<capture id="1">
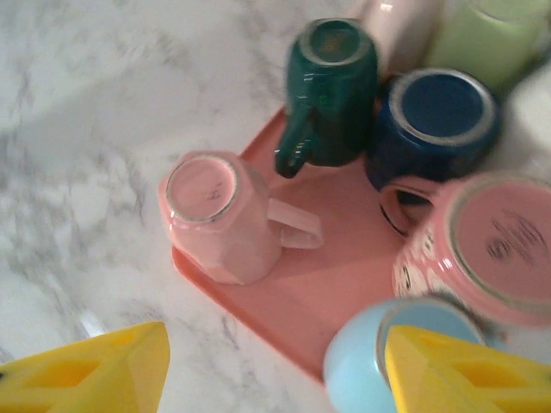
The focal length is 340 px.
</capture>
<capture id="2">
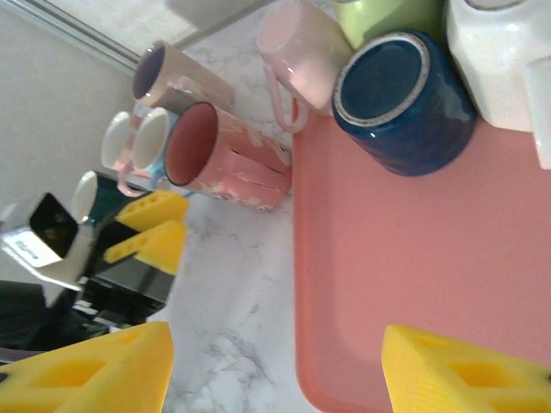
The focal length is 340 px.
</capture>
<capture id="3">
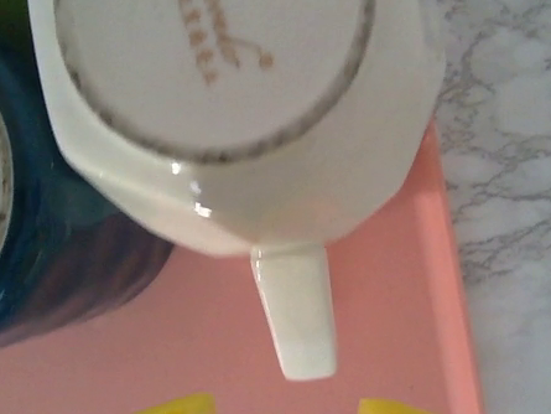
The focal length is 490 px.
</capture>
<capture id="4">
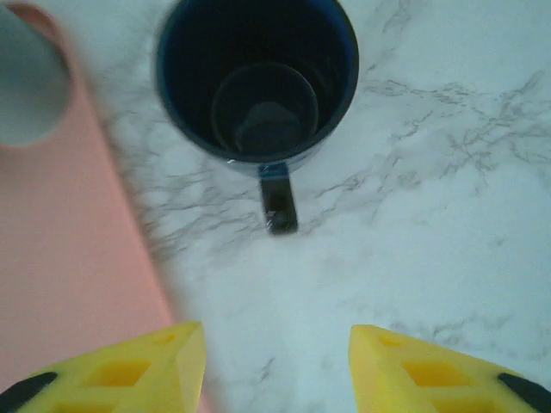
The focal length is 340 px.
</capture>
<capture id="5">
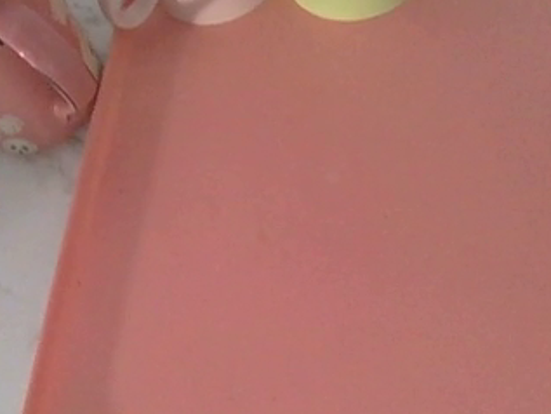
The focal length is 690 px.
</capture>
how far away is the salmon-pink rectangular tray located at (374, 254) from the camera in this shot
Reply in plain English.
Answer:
Along the camera's viewing axis, the salmon-pink rectangular tray located at (374, 254) is 33.9 cm out.
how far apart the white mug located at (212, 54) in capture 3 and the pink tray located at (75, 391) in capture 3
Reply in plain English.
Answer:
The straight-line distance between the white mug located at (212, 54) in capture 3 and the pink tray located at (75, 391) in capture 3 is 16.5 cm.
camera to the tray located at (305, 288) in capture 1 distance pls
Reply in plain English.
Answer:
The tray located at (305, 288) in capture 1 is at a depth of 28.9 cm.
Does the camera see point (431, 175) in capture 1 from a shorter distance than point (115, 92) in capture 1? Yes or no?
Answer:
Yes.
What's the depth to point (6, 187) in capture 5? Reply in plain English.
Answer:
The photo places point (6, 187) in capture 5 at a depth of 39.3 cm.
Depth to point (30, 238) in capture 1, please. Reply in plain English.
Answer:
The estimated depth of point (30, 238) in capture 1 from the camera is 33.9 cm.
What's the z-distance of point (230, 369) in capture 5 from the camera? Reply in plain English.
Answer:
The camera is separated from point (230, 369) in capture 5 by 32.5 cm.
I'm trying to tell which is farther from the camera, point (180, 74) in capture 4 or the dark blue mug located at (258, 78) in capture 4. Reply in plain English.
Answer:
Comparing point (180, 74) in capture 4 with the dark blue mug located at (258, 78) in capture 4, the object at greater depth is the dark blue mug located at (258, 78) in capture 4.
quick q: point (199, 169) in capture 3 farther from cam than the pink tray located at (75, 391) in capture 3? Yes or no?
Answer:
No.
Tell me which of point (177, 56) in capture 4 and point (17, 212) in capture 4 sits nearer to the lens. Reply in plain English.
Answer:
Of point (177, 56) in capture 4 and point (17, 212) in capture 4, the one in front from the camera's view is point (177, 56) in capture 4.
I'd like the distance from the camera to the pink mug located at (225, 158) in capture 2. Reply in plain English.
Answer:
The pink mug located at (225, 158) in capture 2 appears at a camera distance of 30.1 cm.
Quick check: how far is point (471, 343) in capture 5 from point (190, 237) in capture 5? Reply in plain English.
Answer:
Point (471, 343) in capture 5 and point (190, 237) in capture 5 are 14.7 cm apart.
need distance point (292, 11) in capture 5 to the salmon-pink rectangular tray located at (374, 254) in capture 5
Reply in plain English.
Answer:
Straight-line distance, point (292, 11) in capture 5 to the salmon-pink rectangular tray located at (374, 254) in capture 5: 15.6 cm.
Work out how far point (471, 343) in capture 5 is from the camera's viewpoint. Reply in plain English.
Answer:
From the lens, point (471, 343) in capture 5 is about 31.4 cm away.
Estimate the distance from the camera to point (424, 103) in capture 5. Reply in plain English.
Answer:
The camera depth at point (424, 103) in capture 5 is 36.9 cm.
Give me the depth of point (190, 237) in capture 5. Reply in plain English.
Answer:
The distance from the camera to point (190, 237) in capture 5 comes out to 35.8 cm.
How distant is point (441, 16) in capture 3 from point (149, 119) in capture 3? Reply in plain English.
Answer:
The straight-line distance between point (149, 119) in capture 3 and point (441, 16) in capture 3 is 14.6 cm.
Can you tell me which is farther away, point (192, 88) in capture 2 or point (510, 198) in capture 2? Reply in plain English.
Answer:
Comparing point (510, 198) in capture 2 and point (192, 88) in capture 2, the more distant object is point (192, 88) in capture 2.
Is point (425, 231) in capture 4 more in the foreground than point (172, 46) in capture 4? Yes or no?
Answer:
No.
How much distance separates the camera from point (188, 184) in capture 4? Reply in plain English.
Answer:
The distance between the lens and point (188, 184) in capture 4 is 23.1 cm.
